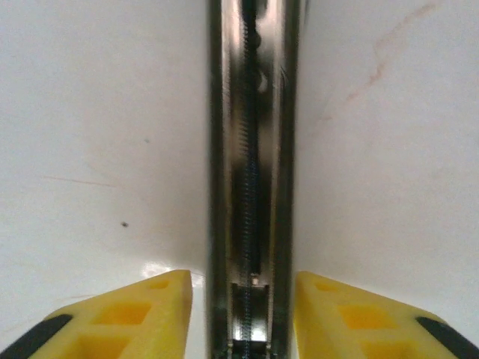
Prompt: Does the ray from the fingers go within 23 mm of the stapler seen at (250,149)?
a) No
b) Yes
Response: a

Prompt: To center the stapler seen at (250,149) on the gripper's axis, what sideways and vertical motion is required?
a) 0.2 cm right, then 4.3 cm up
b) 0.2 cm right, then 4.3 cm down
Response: a

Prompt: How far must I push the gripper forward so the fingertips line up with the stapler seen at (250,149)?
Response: 0.9 cm

